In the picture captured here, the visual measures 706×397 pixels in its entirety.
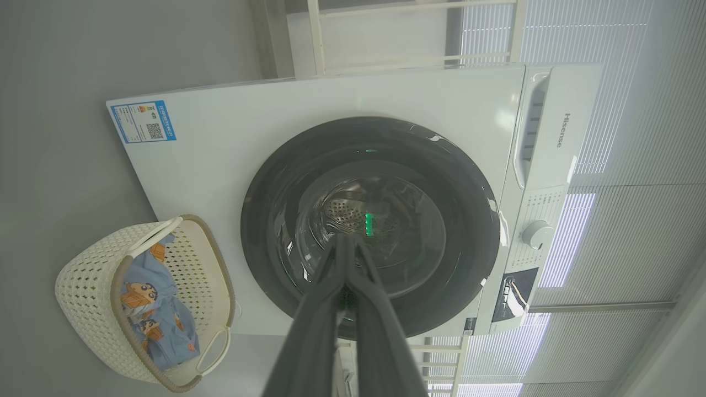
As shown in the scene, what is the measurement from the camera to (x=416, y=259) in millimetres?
574

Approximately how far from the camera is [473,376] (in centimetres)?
256.0

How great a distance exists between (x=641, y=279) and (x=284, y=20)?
289.7cm

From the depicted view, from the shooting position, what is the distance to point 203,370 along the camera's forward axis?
51.2 centimetres

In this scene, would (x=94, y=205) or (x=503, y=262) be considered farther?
(x=503, y=262)

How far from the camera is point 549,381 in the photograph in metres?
2.558

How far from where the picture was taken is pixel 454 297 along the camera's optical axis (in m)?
0.548

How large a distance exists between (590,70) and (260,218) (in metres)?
0.592

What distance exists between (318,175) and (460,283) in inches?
13.69

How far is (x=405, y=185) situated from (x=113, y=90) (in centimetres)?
58.3

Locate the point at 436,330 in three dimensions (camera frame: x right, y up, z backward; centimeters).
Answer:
(20.0, -29.0, -66.4)

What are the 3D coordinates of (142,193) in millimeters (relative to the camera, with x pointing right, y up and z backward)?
(-445, 41, -549)

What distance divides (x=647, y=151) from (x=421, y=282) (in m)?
1.838

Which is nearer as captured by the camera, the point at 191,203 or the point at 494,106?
the point at 494,106

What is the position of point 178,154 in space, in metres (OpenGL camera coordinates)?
(-0.322, 0.108, -0.485)

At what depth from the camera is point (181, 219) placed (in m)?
0.471

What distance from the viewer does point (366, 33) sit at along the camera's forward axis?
123.3 centimetres

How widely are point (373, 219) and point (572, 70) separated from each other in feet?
1.337

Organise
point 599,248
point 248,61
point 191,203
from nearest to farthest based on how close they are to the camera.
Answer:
1. point 191,203
2. point 248,61
3. point 599,248

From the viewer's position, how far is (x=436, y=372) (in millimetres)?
2202

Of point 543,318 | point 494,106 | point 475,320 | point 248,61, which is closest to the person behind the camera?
point 494,106

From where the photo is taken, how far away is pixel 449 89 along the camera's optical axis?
1.345ft
